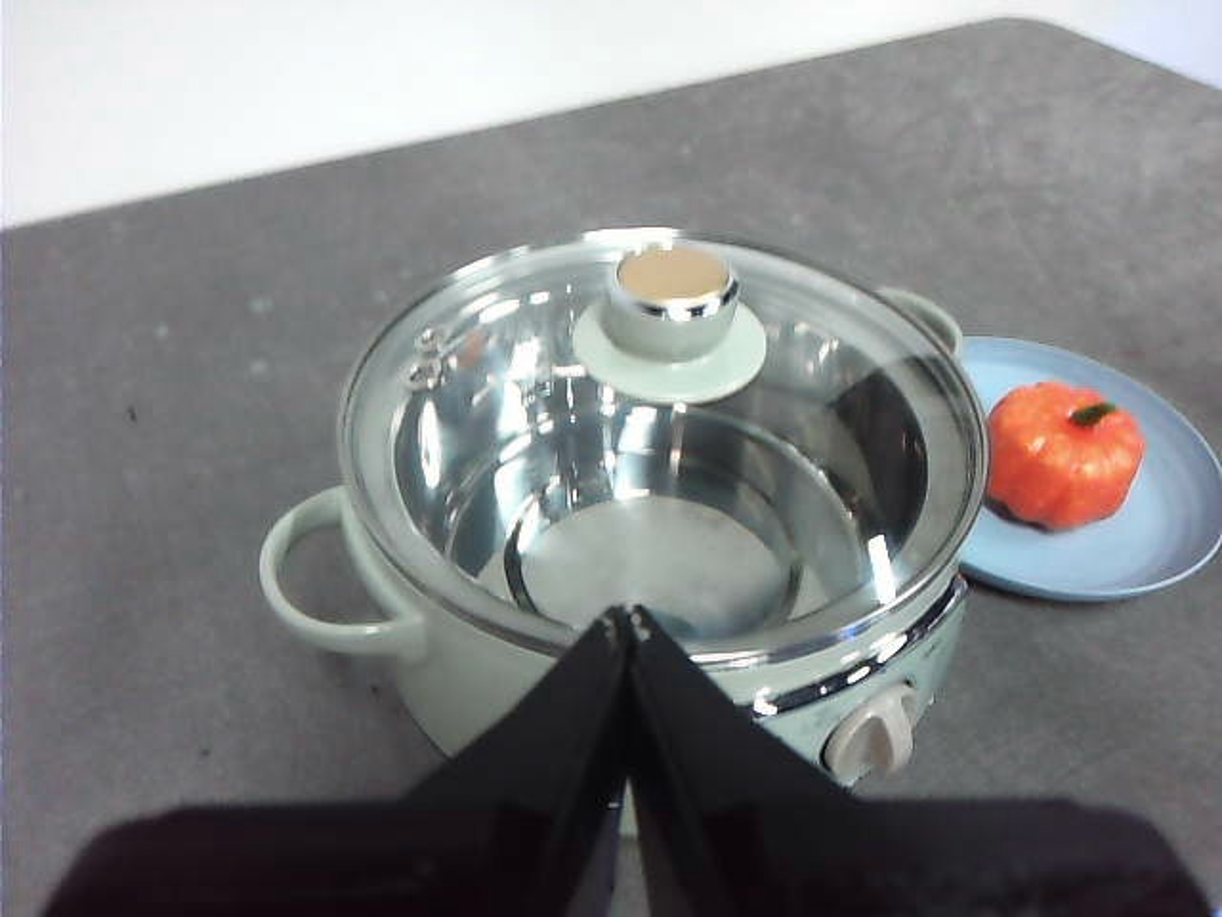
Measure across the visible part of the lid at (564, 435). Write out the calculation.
True size ≈ 23.2 cm
Opposite edges: (340, 417), (981, 471)
Apparent size = √((981 − 340)² + (471 − 417)²) = 643 px
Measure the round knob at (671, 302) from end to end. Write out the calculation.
True size ≈ 4.0 cm
Opposite edges: (615, 291), (733, 315)
Apparent size = √((733 − 615)² + (315 − 291)²) = 120 px
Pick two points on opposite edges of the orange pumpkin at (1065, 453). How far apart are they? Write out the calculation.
True size ≈ 7.6 cm
Opposite edges: (1063, 528), (1067, 387)
Apparent size = √((1067 − 1063)² + (528 − 387)²) = 141 px
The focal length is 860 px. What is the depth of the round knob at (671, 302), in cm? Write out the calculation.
Depth = focal length × true size / apparent size = 860 × 4.0 / 120 = 28.7 cm
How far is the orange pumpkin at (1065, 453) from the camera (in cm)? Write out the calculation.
Depth = focal length × true size / apparent size = 860 × 7.6 / 141 = 46.4 cm
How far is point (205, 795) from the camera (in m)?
0.367
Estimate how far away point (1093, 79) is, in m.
0.893
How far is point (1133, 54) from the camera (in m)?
1.003
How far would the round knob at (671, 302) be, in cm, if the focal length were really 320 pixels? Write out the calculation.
Depth = focal length × true size / apparent size = 320 × 4.0 / 120 = 10.7 cm
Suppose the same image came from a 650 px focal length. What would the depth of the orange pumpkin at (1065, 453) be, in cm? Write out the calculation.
Depth = focal length × true size / apparent size = 650 × 7.6 / 141 = 35.0 cm
